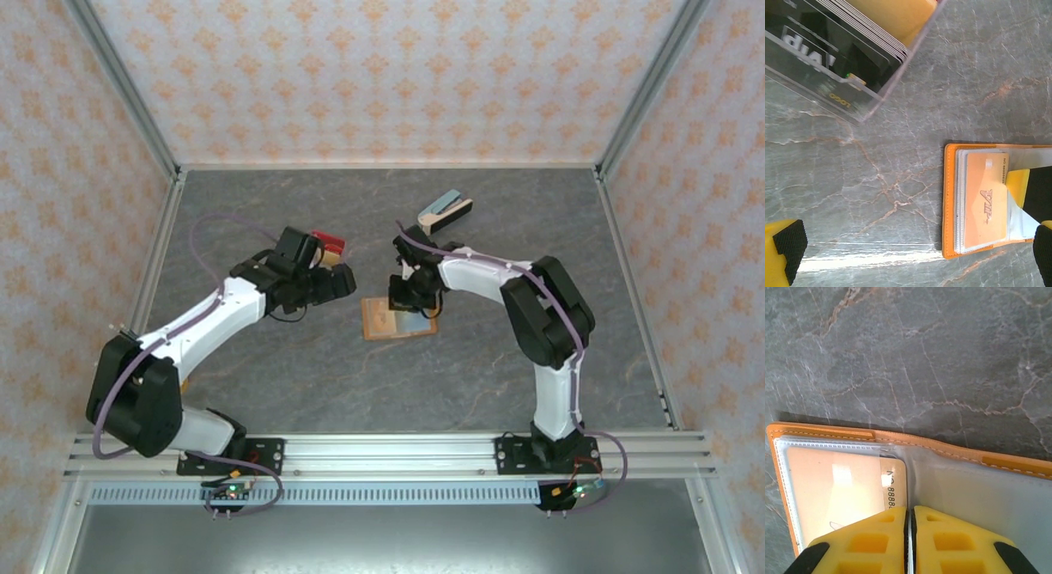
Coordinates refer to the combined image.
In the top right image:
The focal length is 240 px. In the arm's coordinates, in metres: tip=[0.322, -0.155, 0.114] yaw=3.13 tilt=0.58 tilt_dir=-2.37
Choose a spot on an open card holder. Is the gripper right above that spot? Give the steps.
Open card holder: at (1040, 156)
Going straight down, the gripper lands at: (867, 181)
Offset right in the image ≈ 0.177 m
Offset up in the image ≈ 0.011 m
Image right, in the arm's axes = (cos(yaw), sin(yaw)) = (cos(3.13), sin(3.13)) = (-1.000, 0.012)
Image up, in the arm's axes = (-sin(yaw), cos(yaw)) = (-0.012, -1.000)
Move = offset right * image right + offset up * image up = 0.177 * (-1.000, 0.012) + 0.011 * (-0.012, -1.000) = (-0.177, -0.009) m
New position = tip + move = (0.322, -0.155) + (-0.177, -0.009) = (0.145, -0.164) m
Length of the move = sqrt((-0.177)^2 + (-0.009)^2) = 0.177 m
Lined up (within 0.02 m)? 0.177 >= 0.02, so no
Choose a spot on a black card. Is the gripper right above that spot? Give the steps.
Black card: at (817, 47)
Going straight down, the gripper lands at: (867, 181)
Offset right in the image ≈ -0.034 m
Offset up in the image ≈ 0.090 m
Image right, in the arm's axes = (cos(yaw), sin(yaw)) = (cos(3.13), sin(3.13)) = (-1.000, 0.012)
Image up, in the arm's axes = (-sin(yaw), cos(yaw)) = (-0.012, -1.000)
Move = offset right * image right + offset up * image up = -0.034 * (-1.000, 0.012) + 0.090 * (-0.012, -1.000) = (0.033, -0.090) m
New position = tip + move = (0.322, -0.155) + (0.033, -0.090) = (0.355, -0.245) m
Length of the move = sqrt(0.033^2 + (-0.090)^2) = 0.096 m
Lined up (within 0.02 m)? 0.096 >= 0.02, so no
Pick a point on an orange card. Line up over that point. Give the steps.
Orange card: at (983, 203)
Going straight down, the gripper lands at: (867, 181)
Offset right in the image ≈ 0.104 m
Offset up in the image ≈ -0.030 m
Image right, in the arm's axes = (cos(yaw), sin(yaw)) = (cos(3.13), sin(3.13)) = (-1.000, 0.012)
Image up, in the arm's axes = (-sin(yaw), cos(yaw)) = (-0.012, -1.000)
Move = offset right * image right + offset up * image up = 0.104 * (-1.000, 0.012) + (-0.030) * (-0.012, -1.000) = (-0.104, 0.031) m
New position = tip + move = (0.322, -0.155) + (-0.104, 0.031) = (0.218, -0.124) m
Length of the move = sqrt((-0.104)^2 + 0.031^2) = 0.109 m
Lined up already (within 0.02 m)? 0.109 >= 0.02, so no
